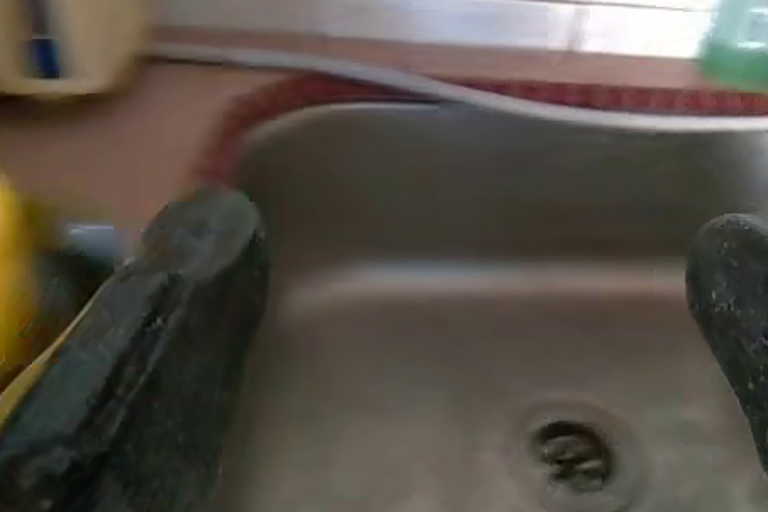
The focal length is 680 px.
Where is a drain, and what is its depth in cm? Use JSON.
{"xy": [577, 463], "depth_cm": 40.9}
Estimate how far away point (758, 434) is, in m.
0.084
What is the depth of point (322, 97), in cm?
42.5
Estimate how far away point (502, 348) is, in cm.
47.1
